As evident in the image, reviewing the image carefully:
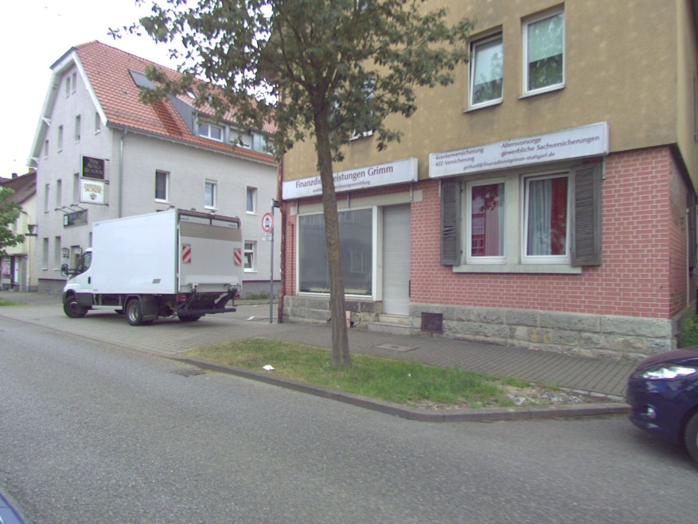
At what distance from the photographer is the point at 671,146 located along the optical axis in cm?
719

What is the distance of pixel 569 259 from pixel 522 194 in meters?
1.46

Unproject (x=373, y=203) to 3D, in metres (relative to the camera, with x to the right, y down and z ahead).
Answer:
(0.60, -1.37, 10.96)

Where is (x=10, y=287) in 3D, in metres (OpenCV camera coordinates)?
(-24.32, 1.81, 32.07)

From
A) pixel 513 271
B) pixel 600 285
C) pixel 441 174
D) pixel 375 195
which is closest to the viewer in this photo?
pixel 600 285

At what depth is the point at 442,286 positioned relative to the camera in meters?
9.70

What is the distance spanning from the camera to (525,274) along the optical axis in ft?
28.2

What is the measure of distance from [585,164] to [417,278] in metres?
3.94

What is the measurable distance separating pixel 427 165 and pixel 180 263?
21.3 ft

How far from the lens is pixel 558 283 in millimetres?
8209

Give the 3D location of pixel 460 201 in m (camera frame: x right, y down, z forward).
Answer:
(2.29, -1.21, 9.37)

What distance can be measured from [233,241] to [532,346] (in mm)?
8232

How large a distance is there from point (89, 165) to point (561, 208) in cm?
1980

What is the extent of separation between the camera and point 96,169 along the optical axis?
67.1ft

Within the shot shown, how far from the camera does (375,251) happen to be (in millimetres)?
10732

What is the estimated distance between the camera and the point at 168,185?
2309 centimetres

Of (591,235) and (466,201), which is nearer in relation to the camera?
(591,235)

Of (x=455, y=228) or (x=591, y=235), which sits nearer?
(x=591, y=235)

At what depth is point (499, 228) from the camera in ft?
30.9

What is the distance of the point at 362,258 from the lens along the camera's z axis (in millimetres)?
11294

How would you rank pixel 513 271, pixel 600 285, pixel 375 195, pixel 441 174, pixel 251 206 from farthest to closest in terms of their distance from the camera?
pixel 251 206 → pixel 375 195 → pixel 441 174 → pixel 513 271 → pixel 600 285

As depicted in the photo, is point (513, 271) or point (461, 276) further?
point (461, 276)

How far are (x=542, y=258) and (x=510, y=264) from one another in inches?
22.9
